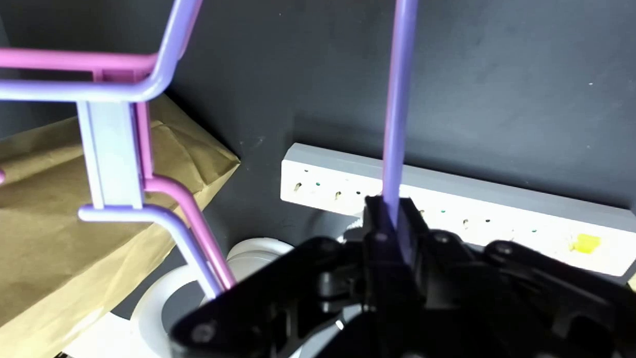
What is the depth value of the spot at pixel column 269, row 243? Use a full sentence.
From the lens, the spot at pixel column 269, row 243 is about 0.463 m away.

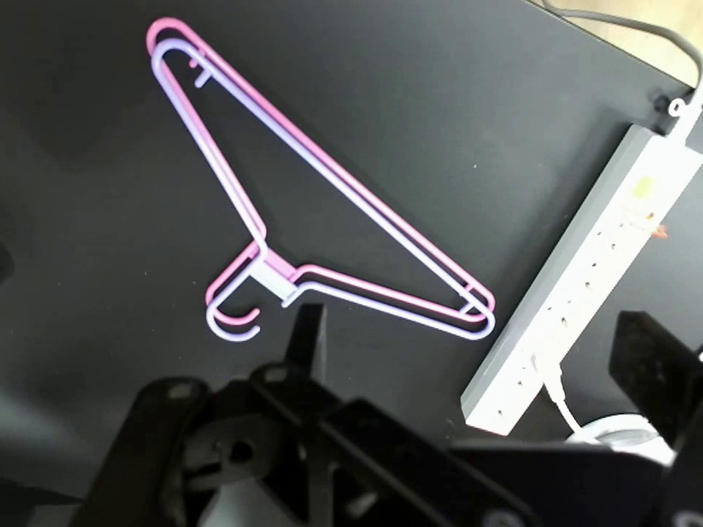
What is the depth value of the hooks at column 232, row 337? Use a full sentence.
From the lens, the hooks at column 232, row 337 is about 0.538 m away.

